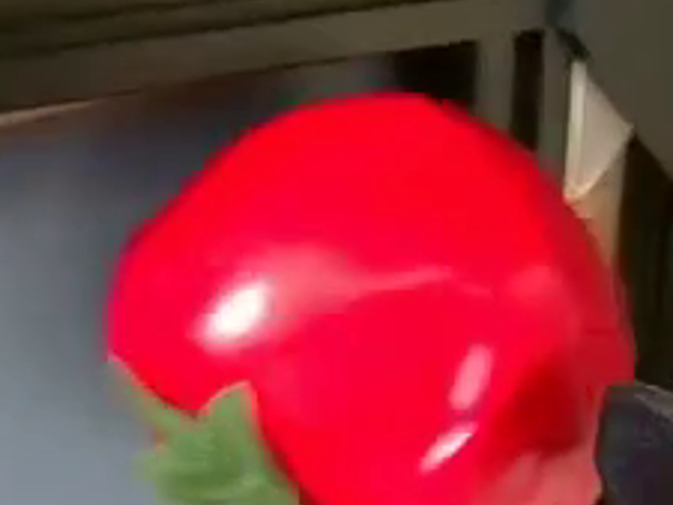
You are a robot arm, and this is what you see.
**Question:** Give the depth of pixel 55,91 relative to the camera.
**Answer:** about 0.133 metres

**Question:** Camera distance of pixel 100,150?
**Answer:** about 0.158 metres

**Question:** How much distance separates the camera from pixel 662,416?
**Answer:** about 0.100 metres

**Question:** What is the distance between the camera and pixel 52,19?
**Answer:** about 0.132 metres

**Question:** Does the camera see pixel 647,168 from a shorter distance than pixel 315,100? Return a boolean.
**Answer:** false

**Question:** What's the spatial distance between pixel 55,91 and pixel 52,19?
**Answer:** about 0.010 metres

